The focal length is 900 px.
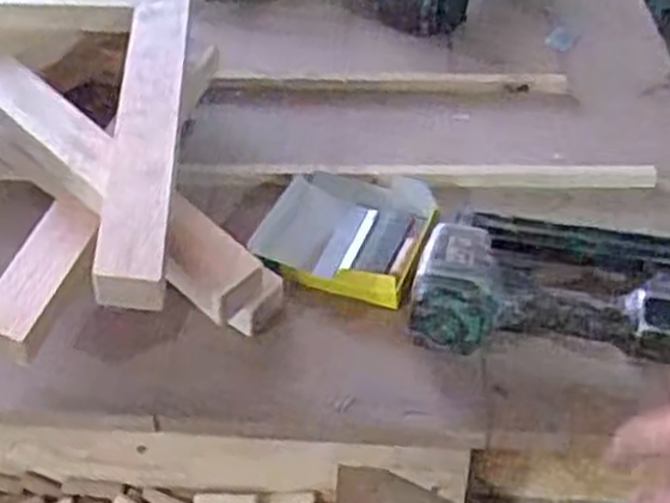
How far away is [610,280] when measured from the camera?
29.94 inches

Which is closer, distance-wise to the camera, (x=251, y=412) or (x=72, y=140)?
(x=251, y=412)

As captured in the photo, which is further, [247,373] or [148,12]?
[148,12]

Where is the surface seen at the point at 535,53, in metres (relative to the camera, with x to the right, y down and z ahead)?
(0.242, -0.241, 1.126)

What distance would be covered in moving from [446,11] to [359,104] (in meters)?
0.194

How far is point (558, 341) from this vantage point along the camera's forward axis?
69.0 cm

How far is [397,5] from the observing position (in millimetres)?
1082

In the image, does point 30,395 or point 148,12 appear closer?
point 30,395

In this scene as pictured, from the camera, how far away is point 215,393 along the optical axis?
26.47 inches

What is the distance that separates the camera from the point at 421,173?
844mm

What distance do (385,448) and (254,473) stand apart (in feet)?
0.343

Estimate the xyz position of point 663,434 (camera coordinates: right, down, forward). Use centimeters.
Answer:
(19.7, 11.0, 57.5)

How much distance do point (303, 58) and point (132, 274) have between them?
28.72 inches

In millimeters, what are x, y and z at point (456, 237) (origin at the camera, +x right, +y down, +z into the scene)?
(94, -11, 721)

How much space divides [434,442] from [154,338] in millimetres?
222

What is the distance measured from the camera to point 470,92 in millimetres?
991

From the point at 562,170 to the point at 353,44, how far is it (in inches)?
18.13

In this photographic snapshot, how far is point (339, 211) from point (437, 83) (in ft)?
0.724

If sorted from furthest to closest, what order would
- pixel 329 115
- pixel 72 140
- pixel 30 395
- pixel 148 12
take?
1. pixel 329 115
2. pixel 148 12
3. pixel 72 140
4. pixel 30 395

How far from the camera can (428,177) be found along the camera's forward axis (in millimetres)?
839

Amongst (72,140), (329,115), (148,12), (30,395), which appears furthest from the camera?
(329,115)

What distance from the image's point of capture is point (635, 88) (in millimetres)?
987

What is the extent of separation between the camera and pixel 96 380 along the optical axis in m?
0.664
